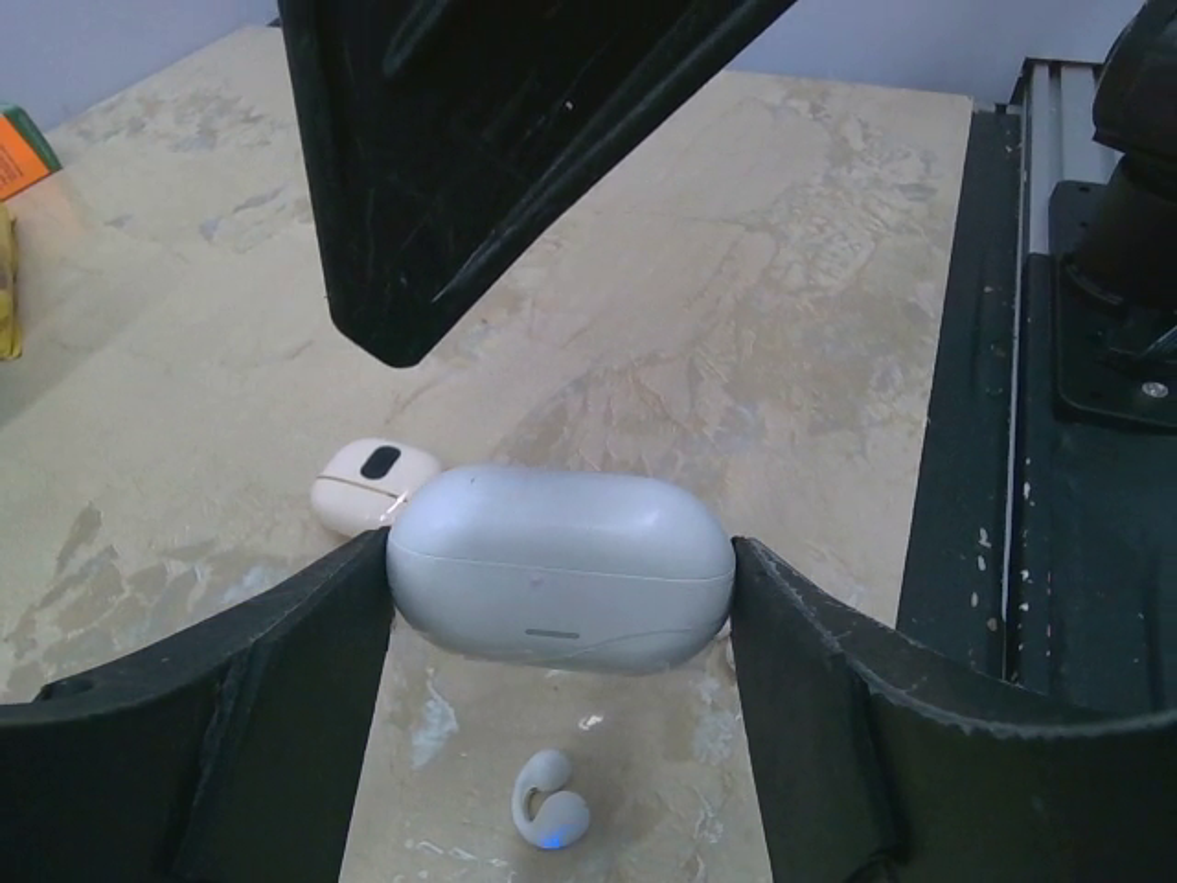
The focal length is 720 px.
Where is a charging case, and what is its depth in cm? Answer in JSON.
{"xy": [558, 569], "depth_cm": 12.7}
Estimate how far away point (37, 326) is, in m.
0.409
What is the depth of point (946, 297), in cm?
38.3
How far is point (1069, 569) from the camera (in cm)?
26.6
